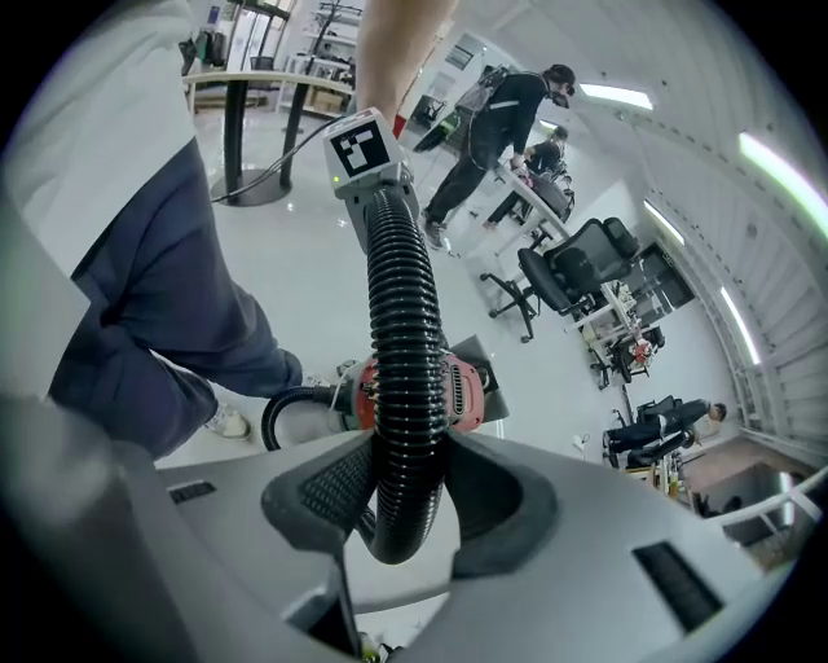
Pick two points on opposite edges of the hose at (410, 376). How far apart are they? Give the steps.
Physical size ≈ 3.6 cm
Endpoints: (374, 376), (444, 376)
Size in the image = 444 − 374 = 70 px
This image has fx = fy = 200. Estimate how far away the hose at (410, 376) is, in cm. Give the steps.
Depth = focal length × physical size ÷ size in the image = 200 × 3.6 ÷ 70 = 10.3 cm
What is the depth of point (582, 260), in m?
1.172
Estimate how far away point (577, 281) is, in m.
1.229
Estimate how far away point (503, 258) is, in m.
2.090
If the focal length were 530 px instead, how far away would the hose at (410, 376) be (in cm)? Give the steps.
Depth = focal length × physical size ÷ size in the image = 530 × 3.6 ÷ 70 = 27.3 cm
